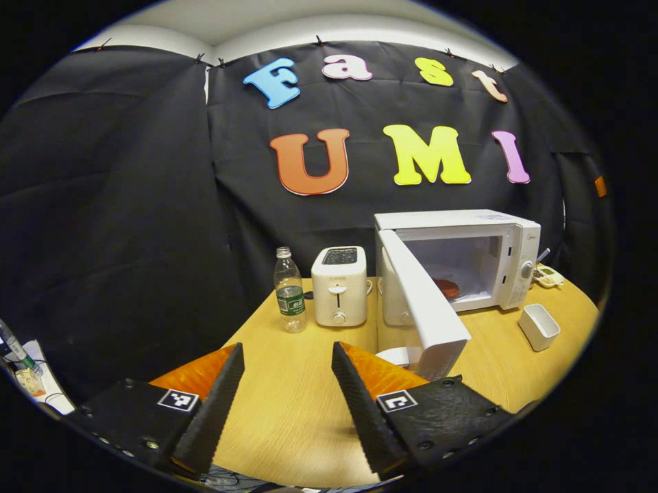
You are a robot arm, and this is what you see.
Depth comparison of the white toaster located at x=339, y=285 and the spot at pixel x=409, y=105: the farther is the spot at pixel x=409, y=105.
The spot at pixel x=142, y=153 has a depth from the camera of 17.2 in.
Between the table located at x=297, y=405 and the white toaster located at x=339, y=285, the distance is 10.7 in.
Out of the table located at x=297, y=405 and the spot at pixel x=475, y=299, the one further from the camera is the spot at pixel x=475, y=299.
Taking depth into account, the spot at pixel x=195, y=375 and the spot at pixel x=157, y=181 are 28.2 in apart.
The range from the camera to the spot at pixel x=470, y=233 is 15.2 in.
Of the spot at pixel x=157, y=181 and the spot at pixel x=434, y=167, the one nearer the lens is the spot at pixel x=157, y=181.
